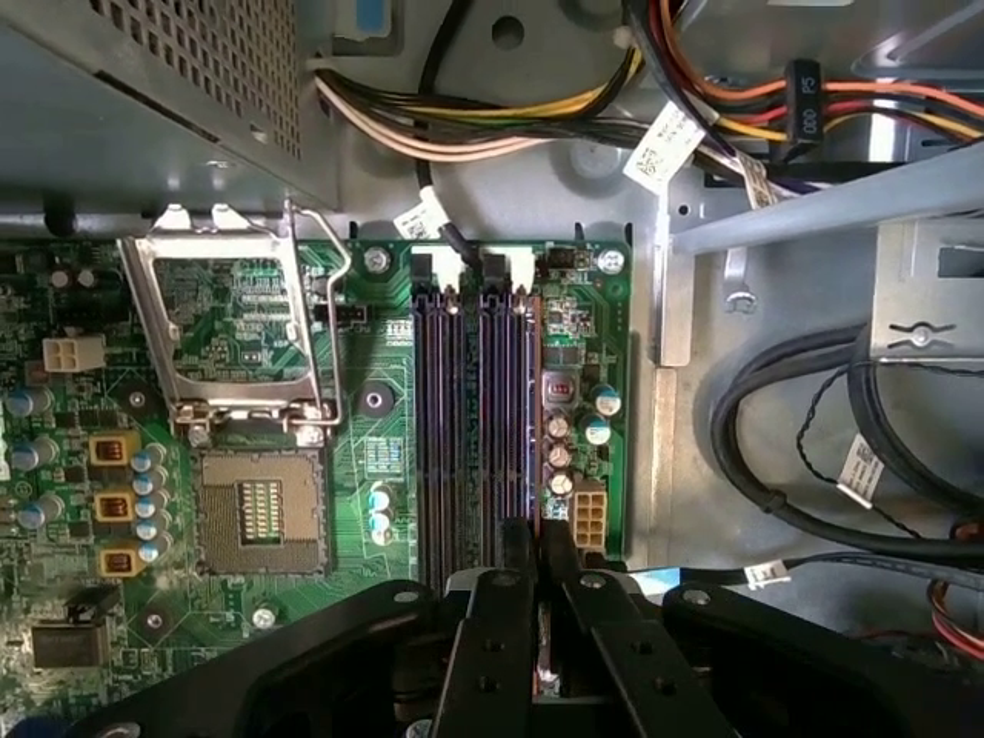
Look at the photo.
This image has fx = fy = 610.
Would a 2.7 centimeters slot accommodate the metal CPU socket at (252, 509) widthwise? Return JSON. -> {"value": false}
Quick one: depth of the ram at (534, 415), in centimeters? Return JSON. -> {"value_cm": 19}
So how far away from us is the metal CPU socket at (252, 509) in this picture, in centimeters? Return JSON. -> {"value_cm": 20}
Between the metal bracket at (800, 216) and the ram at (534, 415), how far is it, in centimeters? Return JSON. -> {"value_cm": 10}
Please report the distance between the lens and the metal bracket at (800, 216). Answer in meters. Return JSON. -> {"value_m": 0.11}
